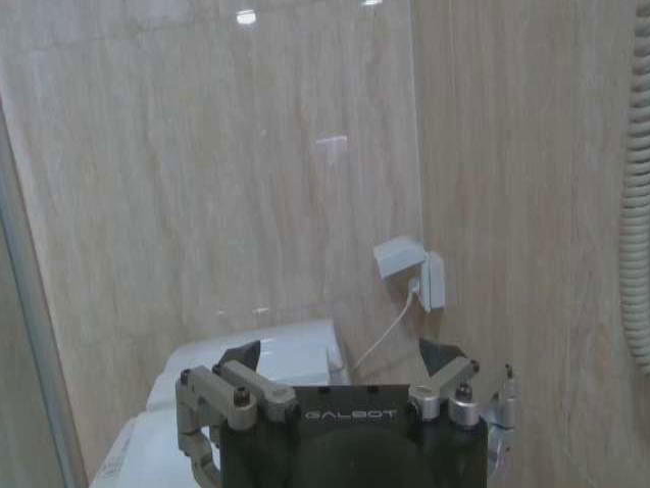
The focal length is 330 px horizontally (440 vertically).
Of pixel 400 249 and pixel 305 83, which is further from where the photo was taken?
pixel 305 83

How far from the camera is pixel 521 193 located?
46.5 cm

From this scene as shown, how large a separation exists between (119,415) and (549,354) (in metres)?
1.09

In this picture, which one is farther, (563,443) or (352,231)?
(352,231)

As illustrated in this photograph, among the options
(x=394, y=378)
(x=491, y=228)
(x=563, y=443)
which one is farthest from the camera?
(x=394, y=378)

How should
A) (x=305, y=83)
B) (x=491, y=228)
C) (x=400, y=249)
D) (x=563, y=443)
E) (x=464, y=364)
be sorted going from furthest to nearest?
1. (x=305, y=83)
2. (x=400, y=249)
3. (x=491, y=228)
4. (x=563, y=443)
5. (x=464, y=364)

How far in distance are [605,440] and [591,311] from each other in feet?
0.34

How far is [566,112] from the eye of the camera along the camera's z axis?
14.59 inches

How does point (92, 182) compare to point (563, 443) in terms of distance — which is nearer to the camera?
point (563, 443)

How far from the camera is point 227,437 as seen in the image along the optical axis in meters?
0.13

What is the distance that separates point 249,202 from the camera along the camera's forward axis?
35.70 inches

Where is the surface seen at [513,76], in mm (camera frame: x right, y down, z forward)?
(265, -177, 462)

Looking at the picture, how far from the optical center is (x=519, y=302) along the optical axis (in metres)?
0.49

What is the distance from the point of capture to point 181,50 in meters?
0.86

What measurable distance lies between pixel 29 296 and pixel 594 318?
48.30 inches

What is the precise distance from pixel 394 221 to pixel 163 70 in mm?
679

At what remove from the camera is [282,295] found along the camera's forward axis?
3.104 ft

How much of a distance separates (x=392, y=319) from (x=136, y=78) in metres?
0.85

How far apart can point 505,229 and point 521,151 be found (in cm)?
9.7

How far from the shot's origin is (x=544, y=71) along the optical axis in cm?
40.0

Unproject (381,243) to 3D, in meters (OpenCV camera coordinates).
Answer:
(0.157, -0.003, 0.933)

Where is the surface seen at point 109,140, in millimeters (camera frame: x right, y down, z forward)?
(-573, -207, 880)

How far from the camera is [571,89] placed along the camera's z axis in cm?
36.1
